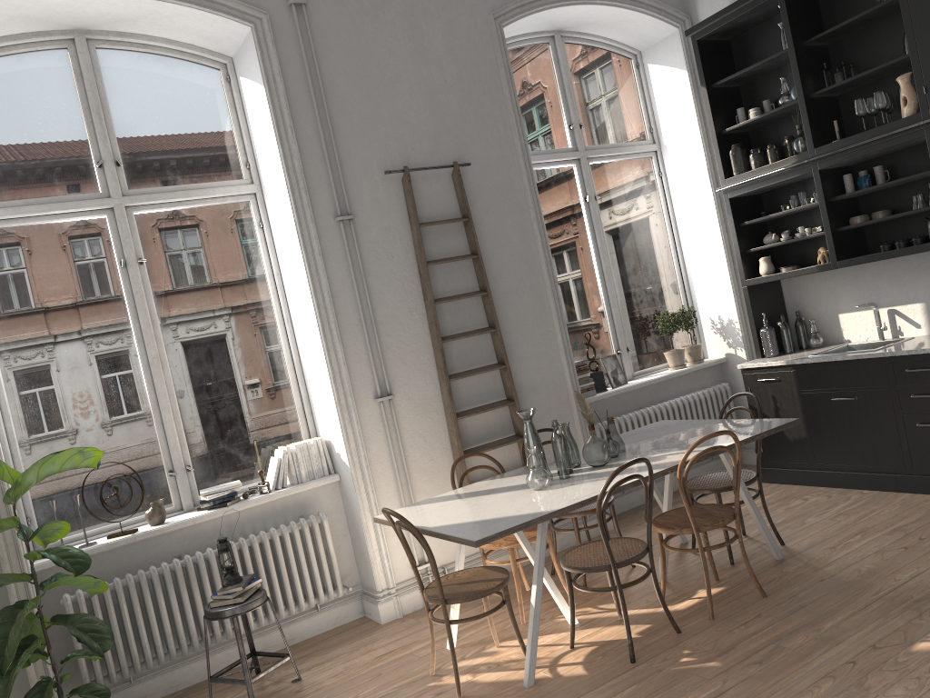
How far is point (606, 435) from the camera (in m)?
4.548
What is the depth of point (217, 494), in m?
4.877
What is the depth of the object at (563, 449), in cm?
443.9
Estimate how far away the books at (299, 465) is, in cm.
517.7
